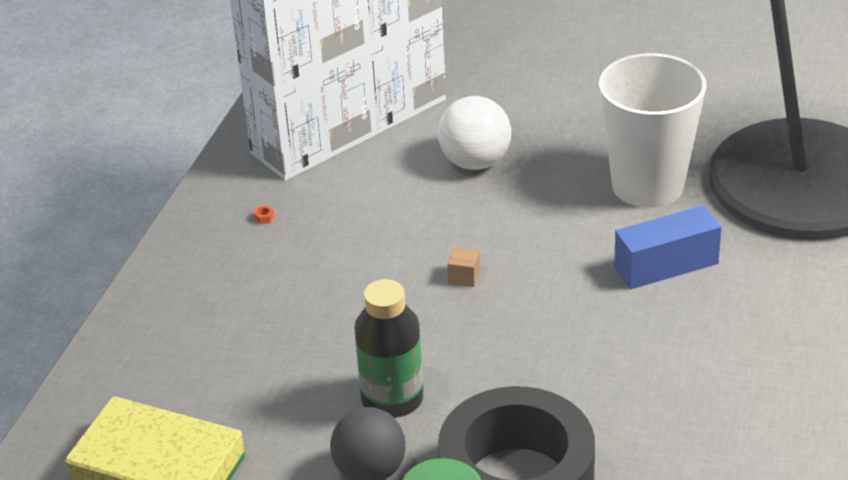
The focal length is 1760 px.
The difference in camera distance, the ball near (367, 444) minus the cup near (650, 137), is -0.21 meters.
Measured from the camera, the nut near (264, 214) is 1.58 meters away.
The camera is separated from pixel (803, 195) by 1.54 meters.
